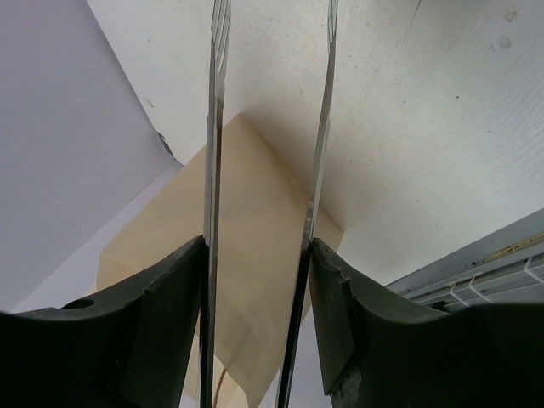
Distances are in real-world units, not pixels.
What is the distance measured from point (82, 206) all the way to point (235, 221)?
26.48 inches

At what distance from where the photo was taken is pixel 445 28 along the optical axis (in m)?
0.207

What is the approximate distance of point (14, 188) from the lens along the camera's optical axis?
27.19 inches

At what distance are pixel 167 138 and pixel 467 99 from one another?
79.4cm

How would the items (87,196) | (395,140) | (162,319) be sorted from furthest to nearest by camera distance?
(87,196), (395,140), (162,319)

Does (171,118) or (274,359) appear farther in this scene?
(171,118)

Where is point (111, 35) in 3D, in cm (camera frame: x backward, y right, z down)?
(-60.8, -29.6, -32.1)

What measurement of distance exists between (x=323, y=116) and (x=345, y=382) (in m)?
0.299

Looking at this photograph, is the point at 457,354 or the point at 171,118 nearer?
the point at 457,354

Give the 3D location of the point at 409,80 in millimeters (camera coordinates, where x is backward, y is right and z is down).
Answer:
(-253, 105, -99)

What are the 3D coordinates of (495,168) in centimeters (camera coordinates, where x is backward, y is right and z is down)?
(-25.8, 17.5, -3.2)

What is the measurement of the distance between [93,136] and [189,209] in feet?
1.824

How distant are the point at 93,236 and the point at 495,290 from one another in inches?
39.65

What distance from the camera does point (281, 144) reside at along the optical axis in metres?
0.474

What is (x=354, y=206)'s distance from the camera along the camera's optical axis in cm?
46.2

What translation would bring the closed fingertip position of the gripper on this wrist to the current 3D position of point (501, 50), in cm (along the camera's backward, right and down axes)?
(-4.6, 14.2, -11.0)

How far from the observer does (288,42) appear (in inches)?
12.32

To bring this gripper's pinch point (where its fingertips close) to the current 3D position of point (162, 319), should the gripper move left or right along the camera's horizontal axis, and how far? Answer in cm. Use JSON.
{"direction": "left", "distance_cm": 2.3}

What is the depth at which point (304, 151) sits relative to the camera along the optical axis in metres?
0.444

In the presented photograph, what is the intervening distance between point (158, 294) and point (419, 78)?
0.797ft

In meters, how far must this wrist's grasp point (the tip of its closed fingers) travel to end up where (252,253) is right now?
0.237

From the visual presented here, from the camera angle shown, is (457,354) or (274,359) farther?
(274,359)

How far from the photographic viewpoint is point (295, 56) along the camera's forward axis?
32.1 cm

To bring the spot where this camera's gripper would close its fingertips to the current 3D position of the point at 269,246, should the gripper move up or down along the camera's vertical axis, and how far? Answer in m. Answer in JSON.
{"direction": "down", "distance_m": 0.029}

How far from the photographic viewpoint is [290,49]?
31.8 cm

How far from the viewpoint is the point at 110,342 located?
60 mm

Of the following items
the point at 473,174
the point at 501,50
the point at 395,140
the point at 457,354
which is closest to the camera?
the point at 457,354
